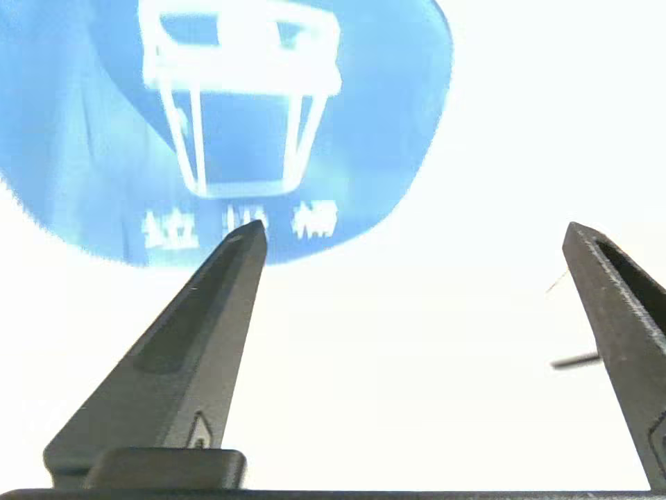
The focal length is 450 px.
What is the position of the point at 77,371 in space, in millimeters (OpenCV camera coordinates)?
(-104, 50, 193)

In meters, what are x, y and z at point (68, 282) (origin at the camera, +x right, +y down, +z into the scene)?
(-0.094, 0.012, 0.170)

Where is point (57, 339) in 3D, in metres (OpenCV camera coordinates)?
(-0.105, 0.034, 0.181)

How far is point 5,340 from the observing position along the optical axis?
17.5cm

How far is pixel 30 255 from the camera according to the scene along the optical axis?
0.16 m

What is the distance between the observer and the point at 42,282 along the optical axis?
0.17 meters

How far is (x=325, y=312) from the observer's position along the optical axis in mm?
224

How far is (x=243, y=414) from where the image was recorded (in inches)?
11.01

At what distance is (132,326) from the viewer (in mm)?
187

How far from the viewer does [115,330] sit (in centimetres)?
18.6

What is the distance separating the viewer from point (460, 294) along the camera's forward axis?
0.827ft

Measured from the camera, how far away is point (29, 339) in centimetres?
17.8
